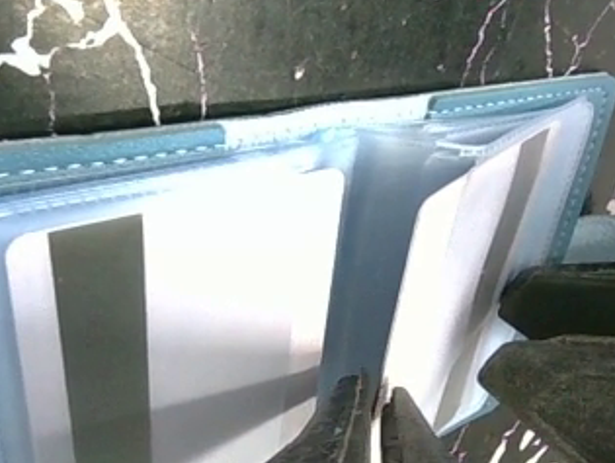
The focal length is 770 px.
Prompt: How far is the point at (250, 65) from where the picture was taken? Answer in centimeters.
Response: 11.9 cm.

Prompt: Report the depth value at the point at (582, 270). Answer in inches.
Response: 6.8 in.

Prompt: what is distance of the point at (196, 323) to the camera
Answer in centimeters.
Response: 12.9 cm.

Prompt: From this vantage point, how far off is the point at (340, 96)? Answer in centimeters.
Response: 13.1 cm.

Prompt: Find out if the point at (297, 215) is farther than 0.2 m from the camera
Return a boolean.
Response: False

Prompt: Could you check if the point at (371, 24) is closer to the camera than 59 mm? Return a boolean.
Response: False

